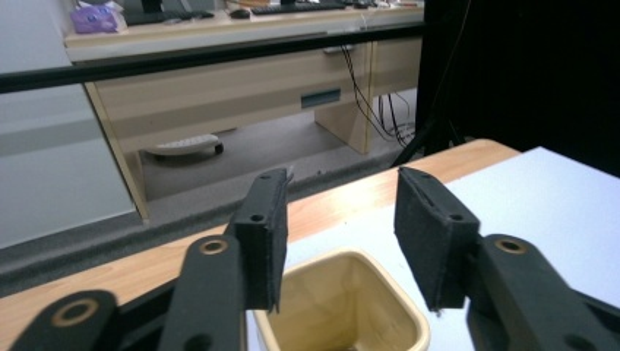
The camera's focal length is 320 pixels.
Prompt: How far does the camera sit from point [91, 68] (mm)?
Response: roughly 789 millimeters

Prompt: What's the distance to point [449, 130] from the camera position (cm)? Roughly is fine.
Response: roughly 148 centimeters

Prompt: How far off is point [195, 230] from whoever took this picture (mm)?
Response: roughly 1314 millimeters

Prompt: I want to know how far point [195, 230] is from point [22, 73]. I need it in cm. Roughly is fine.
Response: roughly 76 centimeters

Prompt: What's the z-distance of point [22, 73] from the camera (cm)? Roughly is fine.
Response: roughly 74 centimeters

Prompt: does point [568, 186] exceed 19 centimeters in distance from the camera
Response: yes

